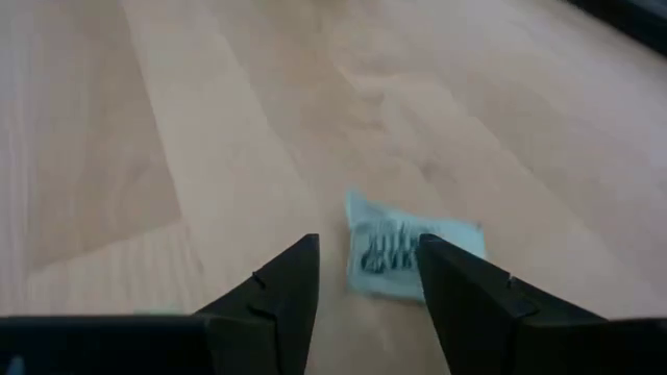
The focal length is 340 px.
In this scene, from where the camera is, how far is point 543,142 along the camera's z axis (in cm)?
17.0

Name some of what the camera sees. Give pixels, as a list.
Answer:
- Stevia sachet (412, 253)

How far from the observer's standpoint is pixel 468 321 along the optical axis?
74 millimetres

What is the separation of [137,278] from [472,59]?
215 mm

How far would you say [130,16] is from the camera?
209 millimetres

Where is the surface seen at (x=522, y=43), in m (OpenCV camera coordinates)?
(0.129, -0.101, 0.230)

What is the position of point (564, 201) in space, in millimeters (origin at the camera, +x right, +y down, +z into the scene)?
(101, 5, 148)

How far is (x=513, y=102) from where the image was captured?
0.189 m

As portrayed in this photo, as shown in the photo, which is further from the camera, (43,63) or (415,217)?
(43,63)

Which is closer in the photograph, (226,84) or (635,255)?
(635,255)

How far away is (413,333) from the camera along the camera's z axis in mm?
109

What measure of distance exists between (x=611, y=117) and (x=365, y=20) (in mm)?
161

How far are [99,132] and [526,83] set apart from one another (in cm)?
23.1

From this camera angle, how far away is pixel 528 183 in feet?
0.500

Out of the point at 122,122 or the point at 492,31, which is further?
the point at 492,31

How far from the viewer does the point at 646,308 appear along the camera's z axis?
11.9 centimetres

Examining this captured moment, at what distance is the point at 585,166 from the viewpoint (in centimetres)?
16.2
